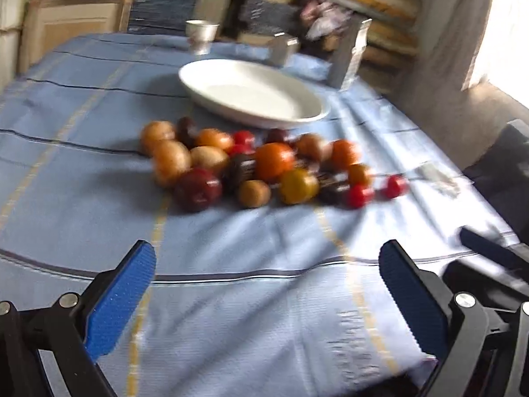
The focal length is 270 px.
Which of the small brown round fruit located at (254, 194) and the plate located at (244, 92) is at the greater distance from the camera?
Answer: The plate.
